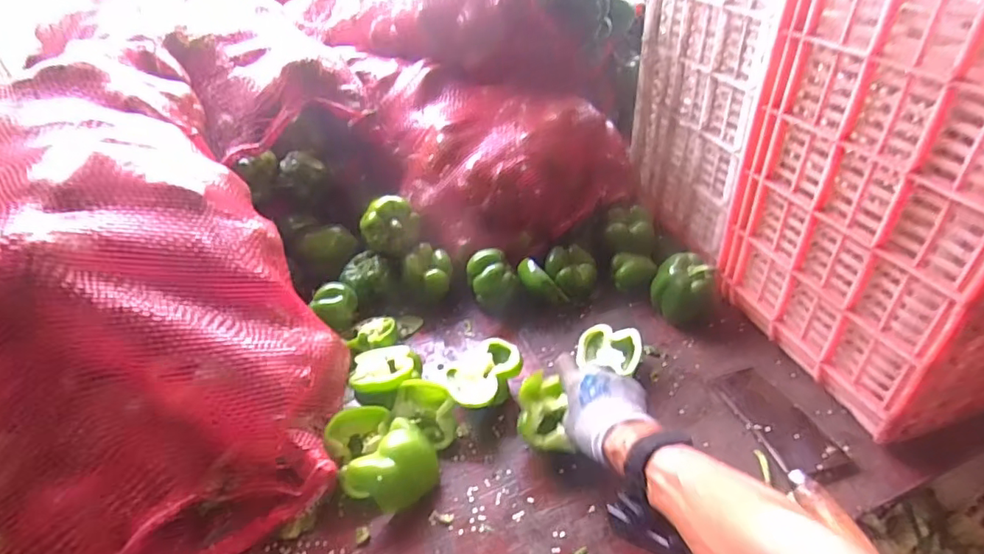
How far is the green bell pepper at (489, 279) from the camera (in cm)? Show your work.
Endpoints: (478, 251), (505, 306)
Actual span ~ 8.5 cm
Span in pixels = sqrt((505 - 478)**2 + (306 - 251)**2) = 61 px
Focal length ~ 550 px
Depth = focal length * actual span / span in pixels = 550 * 8.5 / 61 = 76.6 cm
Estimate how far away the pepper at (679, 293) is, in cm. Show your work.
Endpoints: (682, 252), (682, 327)
Actual span ~ 10.0 cm
Span in pixels = 327 - 252 = 75 px
Depth = focal length * actual span / span in pixels = 550 * 10.0 / 75 = 73.3 cm
